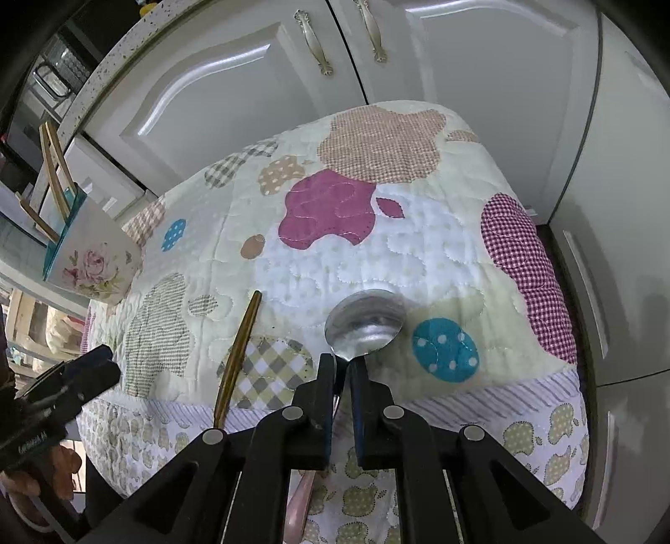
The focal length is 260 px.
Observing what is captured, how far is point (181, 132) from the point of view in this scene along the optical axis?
11.54 inches

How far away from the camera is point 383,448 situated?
6.6 centimetres

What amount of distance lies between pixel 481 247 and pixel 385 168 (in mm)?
93

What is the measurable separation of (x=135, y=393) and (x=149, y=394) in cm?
2.9

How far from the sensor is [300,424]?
7.2 centimetres

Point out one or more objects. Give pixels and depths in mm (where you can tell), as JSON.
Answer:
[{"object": "gold chopstick", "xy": [235, 360], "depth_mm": 150}, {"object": "metal spoon", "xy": [365, 324], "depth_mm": 120}, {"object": "quilted table cover", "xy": [440, 251], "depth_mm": 135}, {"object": "floral white cup", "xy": [94, 255]}]

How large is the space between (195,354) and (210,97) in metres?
0.35

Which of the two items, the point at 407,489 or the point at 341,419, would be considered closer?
the point at 407,489

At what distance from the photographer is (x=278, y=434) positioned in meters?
0.07

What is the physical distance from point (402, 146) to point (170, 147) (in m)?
0.39

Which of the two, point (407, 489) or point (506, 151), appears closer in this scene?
point (407, 489)

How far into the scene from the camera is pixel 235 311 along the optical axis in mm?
166

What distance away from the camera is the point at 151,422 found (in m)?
0.16

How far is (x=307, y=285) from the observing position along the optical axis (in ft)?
0.51

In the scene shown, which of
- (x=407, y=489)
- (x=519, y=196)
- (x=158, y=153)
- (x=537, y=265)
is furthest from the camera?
(x=519, y=196)

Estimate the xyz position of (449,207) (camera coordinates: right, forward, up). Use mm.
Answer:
(69, 143, 55)

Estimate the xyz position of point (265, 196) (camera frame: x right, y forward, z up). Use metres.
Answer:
(-0.062, 0.204, 0.087)

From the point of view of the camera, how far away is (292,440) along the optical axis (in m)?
0.07
